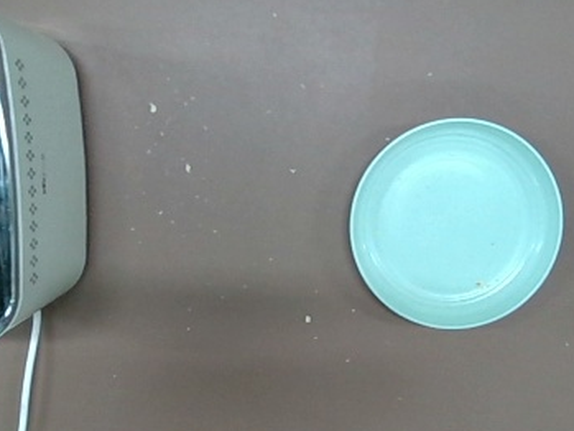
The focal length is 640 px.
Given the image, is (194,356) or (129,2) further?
(194,356)

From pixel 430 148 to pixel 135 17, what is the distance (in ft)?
0.997

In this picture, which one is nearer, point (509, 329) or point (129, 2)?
point (129, 2)

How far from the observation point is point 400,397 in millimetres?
641

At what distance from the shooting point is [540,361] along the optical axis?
63.8cm

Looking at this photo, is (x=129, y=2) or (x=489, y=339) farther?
(x=489, y=339)

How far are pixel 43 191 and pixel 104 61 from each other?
16.9 cm

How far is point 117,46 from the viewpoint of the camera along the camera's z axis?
23.66 inches

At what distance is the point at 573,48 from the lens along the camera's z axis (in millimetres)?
605

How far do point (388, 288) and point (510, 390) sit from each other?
167 mm

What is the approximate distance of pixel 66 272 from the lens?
1.823 ft

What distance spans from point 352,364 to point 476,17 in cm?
35.4

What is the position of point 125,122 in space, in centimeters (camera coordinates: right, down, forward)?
(-15.5, -8.9, 60.9)

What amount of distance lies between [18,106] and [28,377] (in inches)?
12.12

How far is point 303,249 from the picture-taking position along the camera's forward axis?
62.4cm

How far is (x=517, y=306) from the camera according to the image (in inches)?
24.08

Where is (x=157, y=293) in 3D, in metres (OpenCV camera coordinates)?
(-0.129, 0.077, 0.628)

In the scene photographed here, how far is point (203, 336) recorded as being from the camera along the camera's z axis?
63.3 cm

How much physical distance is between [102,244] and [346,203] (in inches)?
9.50

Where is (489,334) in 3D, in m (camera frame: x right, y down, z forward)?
(0.201, 0.119, 0.635)

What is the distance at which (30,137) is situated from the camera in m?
0.468
